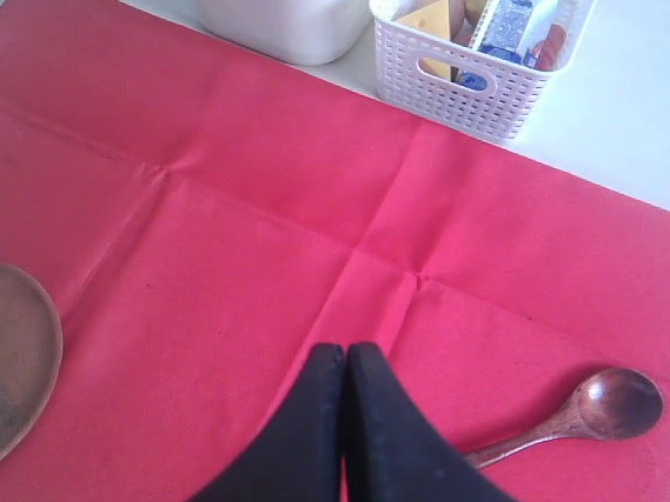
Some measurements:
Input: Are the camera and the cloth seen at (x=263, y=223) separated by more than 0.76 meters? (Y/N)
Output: N
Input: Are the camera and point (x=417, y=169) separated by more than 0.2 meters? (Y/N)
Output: Y
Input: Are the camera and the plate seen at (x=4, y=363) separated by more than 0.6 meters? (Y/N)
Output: N
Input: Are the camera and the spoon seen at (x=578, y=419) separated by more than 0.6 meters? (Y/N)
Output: N
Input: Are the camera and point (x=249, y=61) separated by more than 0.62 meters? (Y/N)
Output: N
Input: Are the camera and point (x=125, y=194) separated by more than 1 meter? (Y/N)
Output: N
